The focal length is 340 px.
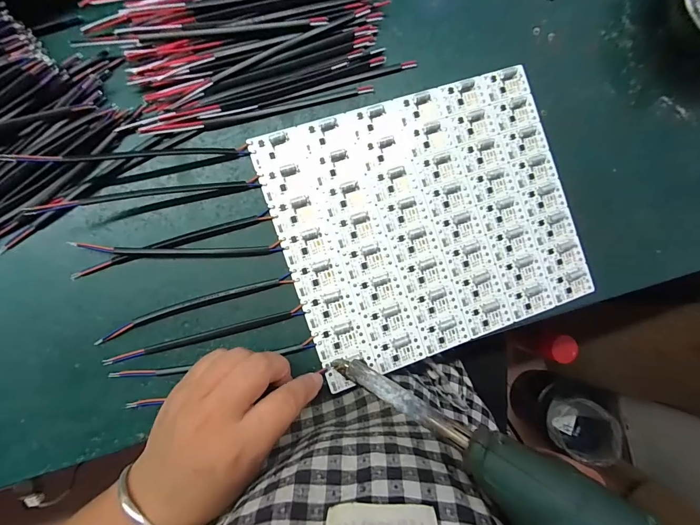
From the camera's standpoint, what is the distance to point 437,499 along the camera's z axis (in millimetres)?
186

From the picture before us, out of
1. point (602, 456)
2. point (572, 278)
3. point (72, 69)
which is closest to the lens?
point (72, 69)

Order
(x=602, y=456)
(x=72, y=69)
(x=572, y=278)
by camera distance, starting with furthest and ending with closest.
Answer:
(x=602, y=456) > (x=572, y=278) > (x=72, y=69)

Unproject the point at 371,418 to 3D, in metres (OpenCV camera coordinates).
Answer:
(0.017, 0.122, 0.264)

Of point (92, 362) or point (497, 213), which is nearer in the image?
point (92, 362)

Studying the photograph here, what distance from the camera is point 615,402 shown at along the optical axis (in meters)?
0.924

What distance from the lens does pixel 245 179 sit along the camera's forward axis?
0.256m

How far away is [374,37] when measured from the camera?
0.886ft

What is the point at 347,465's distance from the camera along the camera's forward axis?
0.208 m

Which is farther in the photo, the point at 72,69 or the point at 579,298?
the point at 579,298

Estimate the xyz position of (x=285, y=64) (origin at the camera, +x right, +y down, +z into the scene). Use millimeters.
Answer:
(-49, -150, 257)

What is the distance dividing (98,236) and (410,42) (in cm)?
28.1

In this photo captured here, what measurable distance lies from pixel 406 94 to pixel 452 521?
28.8 centimetres

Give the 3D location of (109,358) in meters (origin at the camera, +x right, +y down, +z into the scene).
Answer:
(-0.170, 0.068, 0.239)

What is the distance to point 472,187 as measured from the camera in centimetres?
28.1

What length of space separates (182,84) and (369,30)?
0.479ft

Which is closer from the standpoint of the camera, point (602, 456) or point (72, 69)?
point (72, 69)

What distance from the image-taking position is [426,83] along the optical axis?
0.905 feet

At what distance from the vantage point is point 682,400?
0.752m

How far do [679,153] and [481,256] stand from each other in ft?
0.694

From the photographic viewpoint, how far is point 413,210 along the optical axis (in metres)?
0.273

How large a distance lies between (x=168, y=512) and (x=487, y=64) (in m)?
0.387

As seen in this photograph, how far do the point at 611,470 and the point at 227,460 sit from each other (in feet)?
3.683
